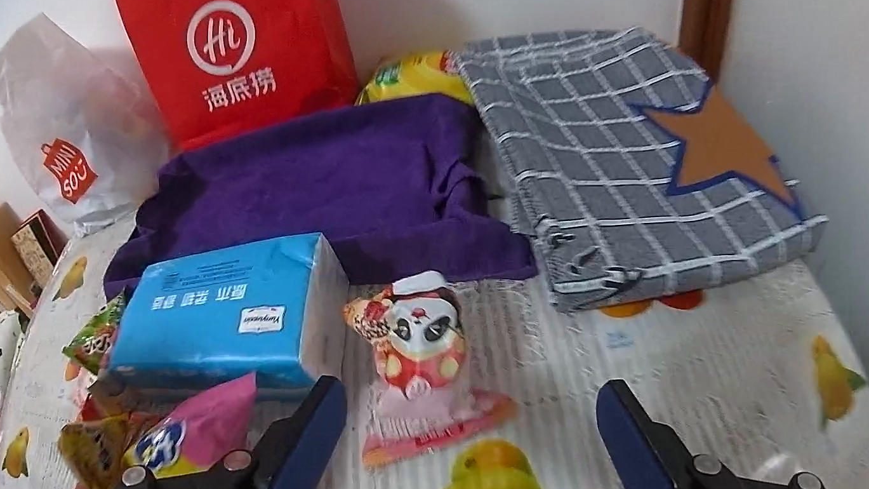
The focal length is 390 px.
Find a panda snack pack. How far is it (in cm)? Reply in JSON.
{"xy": [425, 402], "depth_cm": 16.5}
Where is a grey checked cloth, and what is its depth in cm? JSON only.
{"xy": [588, 167], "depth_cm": 27.5}
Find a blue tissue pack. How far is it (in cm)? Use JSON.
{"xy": [207, 319], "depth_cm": 17.6}
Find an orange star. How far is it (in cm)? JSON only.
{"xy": [722, 147], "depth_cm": 28.3}
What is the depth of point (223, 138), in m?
0.363
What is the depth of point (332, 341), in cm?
21.0
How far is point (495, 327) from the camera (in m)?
0.233
